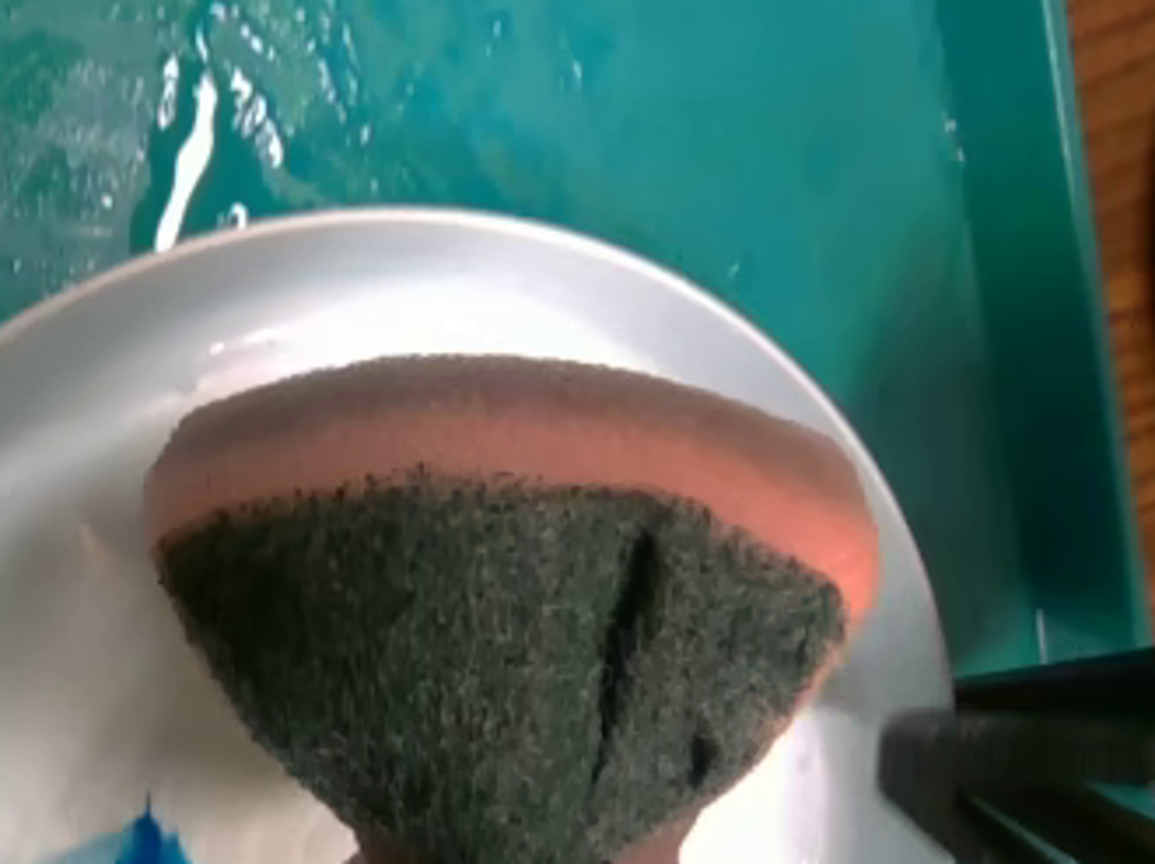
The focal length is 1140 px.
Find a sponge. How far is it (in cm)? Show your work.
Position in the image: (519, 564)
Endpoints: (292, 769), (675, 386)
Size in pixels = sqrt((675 - 292)^2 + (769 - 386)^2) = 542 px
Real size ≈ 4.3 cm
Distance = focal length * real size / size in pixels = 1140 * 4.3 / 542 = 9.0 cm
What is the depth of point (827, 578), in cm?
9.6
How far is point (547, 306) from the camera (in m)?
0.17
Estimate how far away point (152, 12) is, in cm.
14.5
